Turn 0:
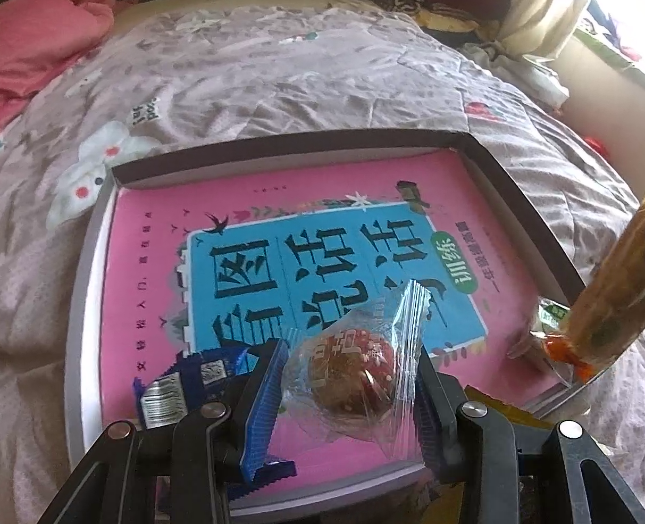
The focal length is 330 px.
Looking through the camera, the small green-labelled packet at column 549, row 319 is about 15.5 cm away.
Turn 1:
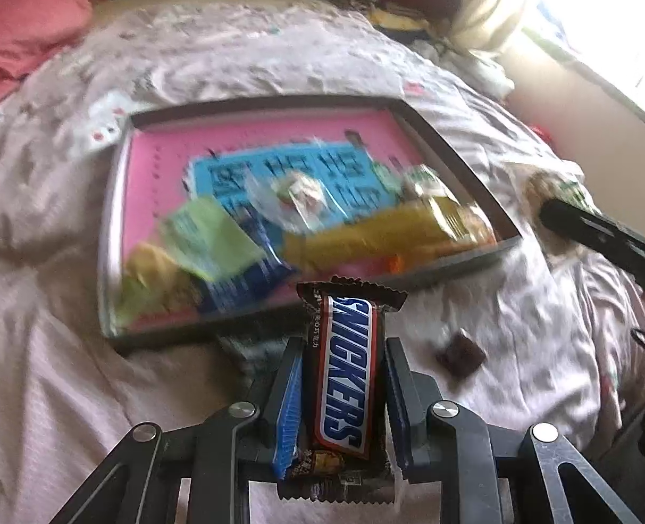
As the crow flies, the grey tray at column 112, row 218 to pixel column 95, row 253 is 2.7 cm.
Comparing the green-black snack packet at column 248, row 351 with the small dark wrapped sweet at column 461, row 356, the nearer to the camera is the green-black snack packet.
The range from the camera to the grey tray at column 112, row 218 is 19.6 cm.
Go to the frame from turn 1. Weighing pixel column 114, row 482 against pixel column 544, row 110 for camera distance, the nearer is pixel column 114, row 482.
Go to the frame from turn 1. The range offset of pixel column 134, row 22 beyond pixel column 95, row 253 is 37.8 cm.
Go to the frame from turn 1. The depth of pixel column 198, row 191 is 24.6 cm.
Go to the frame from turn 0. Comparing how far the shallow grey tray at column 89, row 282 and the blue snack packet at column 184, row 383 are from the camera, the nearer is the blue snack packet.
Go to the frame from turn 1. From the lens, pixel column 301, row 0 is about 103.2 cm away.
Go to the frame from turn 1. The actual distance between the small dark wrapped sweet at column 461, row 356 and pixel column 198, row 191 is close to 23.0 cm.
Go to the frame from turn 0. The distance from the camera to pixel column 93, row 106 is 31.4 cm.
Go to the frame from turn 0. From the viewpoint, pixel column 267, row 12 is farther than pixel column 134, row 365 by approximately 46.8 cm.
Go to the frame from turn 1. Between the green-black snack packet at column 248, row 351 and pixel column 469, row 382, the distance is 14.5 cm.
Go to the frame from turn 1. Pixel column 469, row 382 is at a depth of 19.4 cm.
